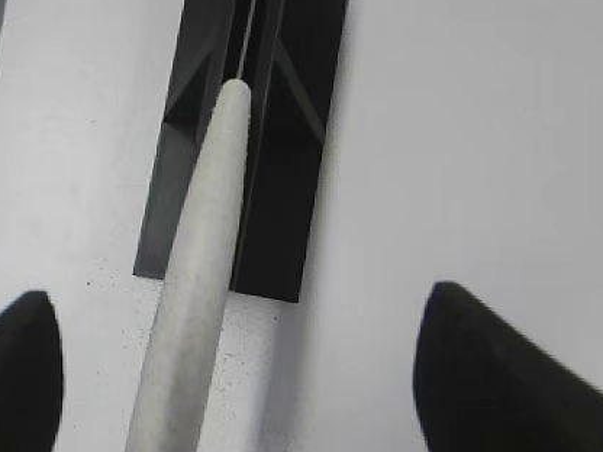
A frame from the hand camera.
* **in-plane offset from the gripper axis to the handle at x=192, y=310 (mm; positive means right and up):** -13, -32
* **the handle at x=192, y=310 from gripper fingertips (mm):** 68
